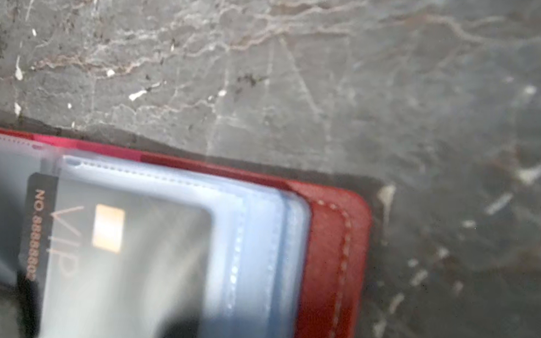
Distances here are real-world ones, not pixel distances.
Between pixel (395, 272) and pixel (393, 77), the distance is 0.038 m.
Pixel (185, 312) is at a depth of 0.091 m.
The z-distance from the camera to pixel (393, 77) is 0.087 m.
